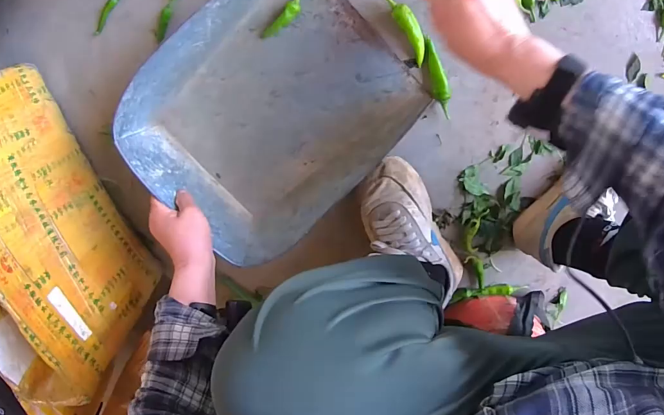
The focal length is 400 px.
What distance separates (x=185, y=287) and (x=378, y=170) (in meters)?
0.28

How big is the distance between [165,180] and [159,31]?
0.21 meters

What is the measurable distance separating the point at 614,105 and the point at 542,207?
0.31m

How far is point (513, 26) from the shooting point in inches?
12.10

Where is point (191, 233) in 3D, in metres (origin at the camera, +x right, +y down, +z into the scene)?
(-0.158, 0.031, 0.425)

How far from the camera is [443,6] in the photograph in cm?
33.3

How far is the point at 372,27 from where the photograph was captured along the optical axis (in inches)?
17.66

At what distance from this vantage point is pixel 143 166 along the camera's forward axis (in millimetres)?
446

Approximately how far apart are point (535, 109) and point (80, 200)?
62.4 cm

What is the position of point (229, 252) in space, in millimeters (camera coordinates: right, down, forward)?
(-130, 58, 486)

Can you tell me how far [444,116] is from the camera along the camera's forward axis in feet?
1.64

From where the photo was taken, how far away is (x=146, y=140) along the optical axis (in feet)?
1.59

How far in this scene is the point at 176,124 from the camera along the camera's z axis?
54.1cm

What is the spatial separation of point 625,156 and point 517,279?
422mm

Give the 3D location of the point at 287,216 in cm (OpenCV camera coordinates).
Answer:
(-6.0, 1.2, 52.9)

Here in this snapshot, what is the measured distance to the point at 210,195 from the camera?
0.54 meters

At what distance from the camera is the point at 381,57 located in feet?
1.53
